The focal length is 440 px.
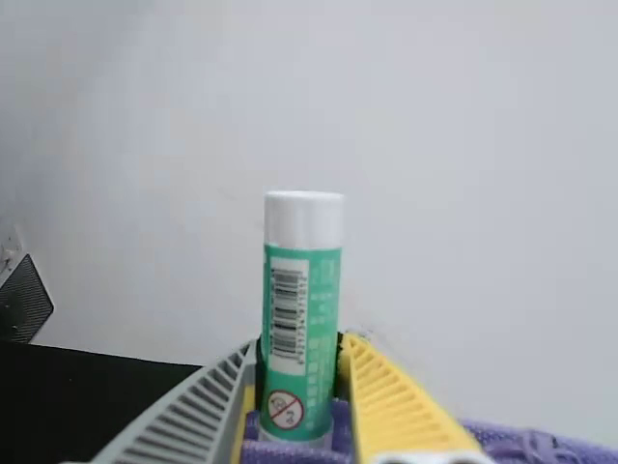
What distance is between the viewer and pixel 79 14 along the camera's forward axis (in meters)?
1.013

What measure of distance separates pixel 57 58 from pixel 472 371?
107.2cm

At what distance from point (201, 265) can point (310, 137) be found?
318mm

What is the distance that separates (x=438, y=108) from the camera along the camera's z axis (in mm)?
668

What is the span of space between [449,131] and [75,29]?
87.6cm

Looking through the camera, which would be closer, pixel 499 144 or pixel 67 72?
pixel 499 144

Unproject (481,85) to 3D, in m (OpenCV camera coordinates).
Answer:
(0.265, -0.206, 0.640)

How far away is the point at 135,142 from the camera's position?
920 mm

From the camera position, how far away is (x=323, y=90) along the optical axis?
764 millimetres

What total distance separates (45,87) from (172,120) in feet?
1.237

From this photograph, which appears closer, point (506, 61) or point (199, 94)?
point (506, 61)

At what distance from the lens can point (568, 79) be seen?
0.580m

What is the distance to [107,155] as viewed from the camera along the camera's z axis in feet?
3.105

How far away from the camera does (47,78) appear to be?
1025mm

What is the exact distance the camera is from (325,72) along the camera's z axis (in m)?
0.766

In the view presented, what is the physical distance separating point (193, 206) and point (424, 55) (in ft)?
1.610

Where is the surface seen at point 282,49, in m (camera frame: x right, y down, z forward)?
(-0.030, -0.324, 0.803)

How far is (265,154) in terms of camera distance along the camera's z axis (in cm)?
80.0

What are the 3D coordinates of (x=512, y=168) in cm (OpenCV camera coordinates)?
(29.0, -8.0, 59.9)

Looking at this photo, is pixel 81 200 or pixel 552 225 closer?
pixel 552 225

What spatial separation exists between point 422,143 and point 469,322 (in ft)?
0.889
